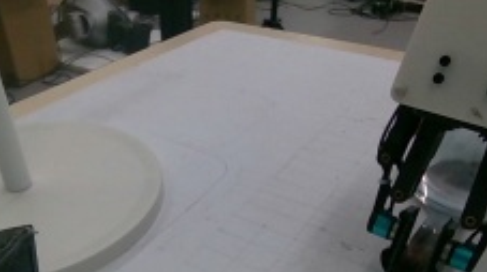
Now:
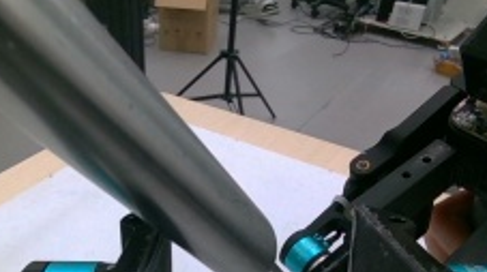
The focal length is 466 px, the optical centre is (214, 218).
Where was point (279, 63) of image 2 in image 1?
hidden
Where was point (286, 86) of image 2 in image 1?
hidden
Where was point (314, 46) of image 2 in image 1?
[352, 25]
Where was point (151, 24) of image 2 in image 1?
[193, 12]
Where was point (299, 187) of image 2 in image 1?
[360, 68]
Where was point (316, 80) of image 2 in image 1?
hidden
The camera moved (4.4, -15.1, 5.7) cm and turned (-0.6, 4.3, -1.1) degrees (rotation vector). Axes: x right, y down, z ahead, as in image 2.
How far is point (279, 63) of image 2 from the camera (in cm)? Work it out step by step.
Match in image 1: hidden, so can't triangulate
Estimated depth ≈ 266.6 cm
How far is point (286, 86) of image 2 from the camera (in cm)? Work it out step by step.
Match in image 1: hidden, so can't triangulate
Estimated depth ≈ 240.4 cm
